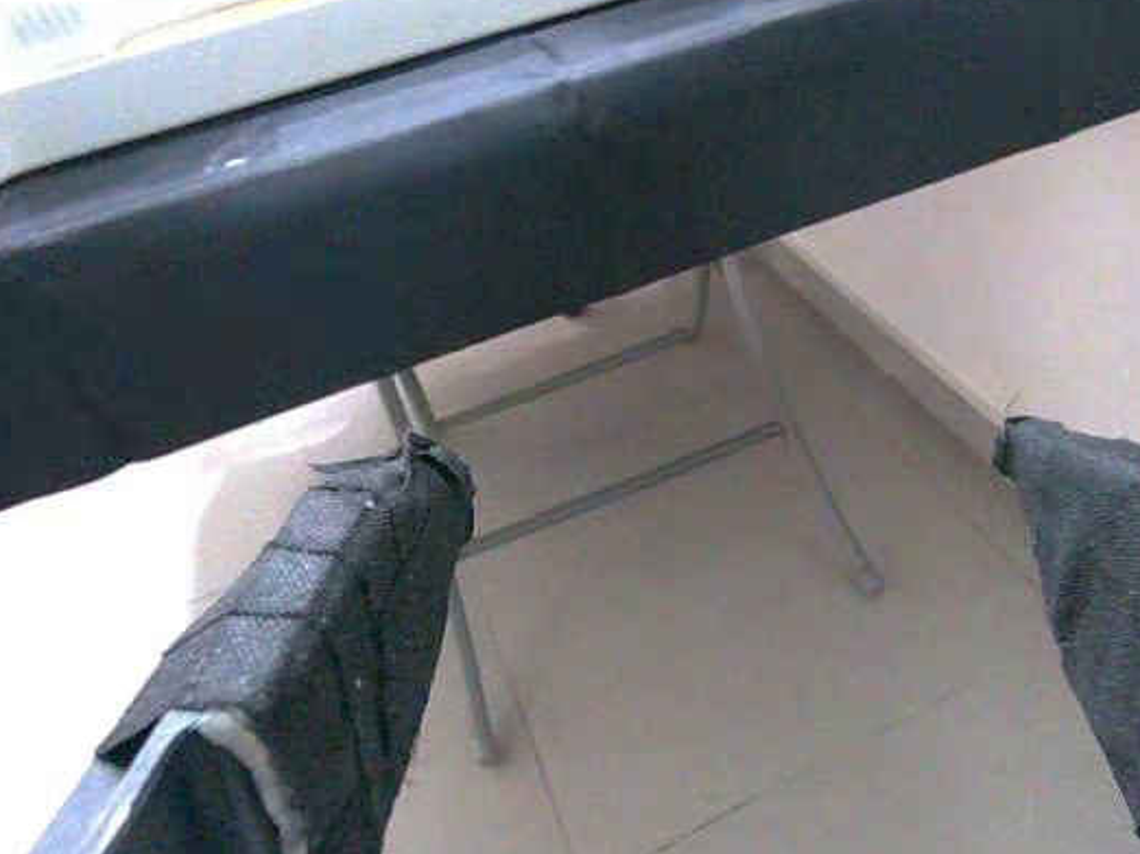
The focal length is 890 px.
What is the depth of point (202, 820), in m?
0.060
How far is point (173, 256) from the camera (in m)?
0.374
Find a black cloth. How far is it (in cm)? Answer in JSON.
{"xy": [638, 145], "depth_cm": 40.1}
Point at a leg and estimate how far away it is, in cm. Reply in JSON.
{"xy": [865, 577], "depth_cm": 99.9}
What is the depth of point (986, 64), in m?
0.432
